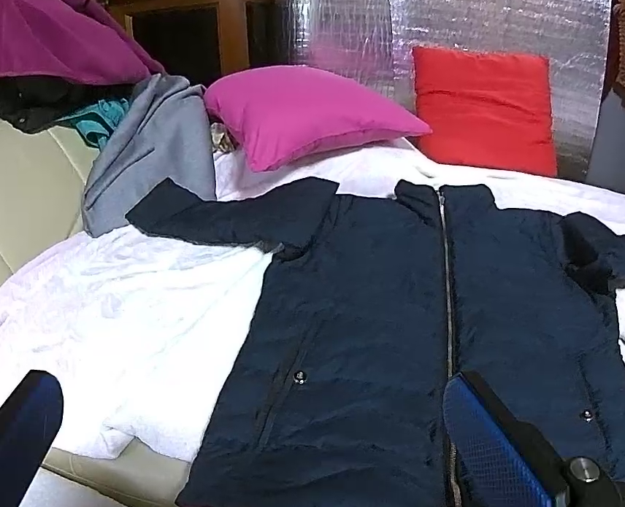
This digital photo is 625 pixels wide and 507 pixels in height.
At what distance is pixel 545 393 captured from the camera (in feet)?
1.430

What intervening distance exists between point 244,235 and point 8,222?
410 millimetres

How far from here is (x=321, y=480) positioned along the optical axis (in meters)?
0.333

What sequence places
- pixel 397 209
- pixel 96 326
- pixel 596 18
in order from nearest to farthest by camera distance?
1. pixel 96 326
2. pixel 397 209
3. pixel 596 18

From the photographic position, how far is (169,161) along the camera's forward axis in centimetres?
86.3

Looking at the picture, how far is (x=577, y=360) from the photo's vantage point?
0.477m

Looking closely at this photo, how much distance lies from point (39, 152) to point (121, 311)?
1.311 ft

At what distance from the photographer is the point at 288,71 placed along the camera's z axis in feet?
3.082

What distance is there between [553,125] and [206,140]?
1.068 meters

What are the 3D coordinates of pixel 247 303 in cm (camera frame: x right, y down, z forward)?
(-8.5, 6.6, 58.8)

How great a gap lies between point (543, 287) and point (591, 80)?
0.957m

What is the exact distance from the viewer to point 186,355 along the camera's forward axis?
1.662 ft

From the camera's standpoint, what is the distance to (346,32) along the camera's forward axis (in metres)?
1.254

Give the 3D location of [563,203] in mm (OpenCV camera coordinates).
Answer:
(569, -106, 890)

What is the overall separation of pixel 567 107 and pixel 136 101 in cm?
124.6

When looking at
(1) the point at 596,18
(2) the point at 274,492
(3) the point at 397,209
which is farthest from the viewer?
(1) the point at 596,18

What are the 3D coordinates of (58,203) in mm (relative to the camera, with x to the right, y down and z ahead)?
(-471, -94, 732)

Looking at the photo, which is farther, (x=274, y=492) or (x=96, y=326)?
(x=96, y=326)

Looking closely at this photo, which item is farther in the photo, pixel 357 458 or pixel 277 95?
pixel 277 95

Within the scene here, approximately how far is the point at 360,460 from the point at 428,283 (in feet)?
1.040

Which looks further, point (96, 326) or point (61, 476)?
point (96, 326)

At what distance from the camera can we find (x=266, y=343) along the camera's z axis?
0.514 metres

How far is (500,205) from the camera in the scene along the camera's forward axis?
863mm
